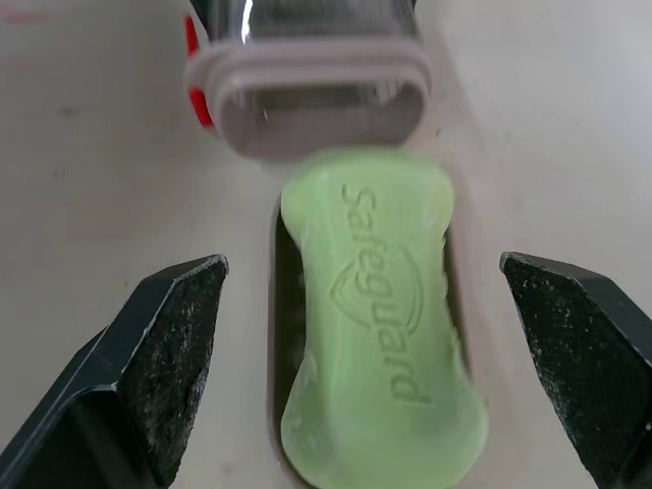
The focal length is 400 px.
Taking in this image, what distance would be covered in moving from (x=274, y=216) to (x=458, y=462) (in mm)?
89

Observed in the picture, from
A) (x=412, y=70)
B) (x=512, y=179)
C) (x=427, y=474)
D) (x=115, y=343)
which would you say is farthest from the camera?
(x=512, y=179)

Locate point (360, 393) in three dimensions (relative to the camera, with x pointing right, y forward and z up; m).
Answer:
(0.007, 0.090, -0.034)

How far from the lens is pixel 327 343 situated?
96 millimetres

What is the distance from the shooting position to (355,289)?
0.099 meters

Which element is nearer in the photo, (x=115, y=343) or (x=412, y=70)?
(x=115, y=343)

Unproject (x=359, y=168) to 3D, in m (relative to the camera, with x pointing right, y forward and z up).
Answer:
(0.009, 0.111, 0.021)

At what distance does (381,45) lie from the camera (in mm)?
105

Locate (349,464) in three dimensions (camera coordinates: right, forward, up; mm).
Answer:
(5, 86, -48)

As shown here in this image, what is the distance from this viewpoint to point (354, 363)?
0.303 feet

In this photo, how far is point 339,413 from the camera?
0.089 meters

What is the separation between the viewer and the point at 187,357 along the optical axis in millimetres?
75

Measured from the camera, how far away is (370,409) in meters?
0.089

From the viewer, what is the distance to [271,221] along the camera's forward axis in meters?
0.135

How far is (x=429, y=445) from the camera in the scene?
0.088 m

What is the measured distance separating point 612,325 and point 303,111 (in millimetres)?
98

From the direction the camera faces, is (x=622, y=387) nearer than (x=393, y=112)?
Yes

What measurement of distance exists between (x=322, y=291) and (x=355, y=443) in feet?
0.117

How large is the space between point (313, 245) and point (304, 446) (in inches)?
1.93

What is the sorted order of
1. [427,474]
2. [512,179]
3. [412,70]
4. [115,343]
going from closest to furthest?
[115,343] → [427,474] → [412,70] → [512,179]

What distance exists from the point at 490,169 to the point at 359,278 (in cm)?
8.1

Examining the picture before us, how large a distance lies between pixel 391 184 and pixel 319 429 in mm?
65

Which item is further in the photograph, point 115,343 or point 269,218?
point 269,218
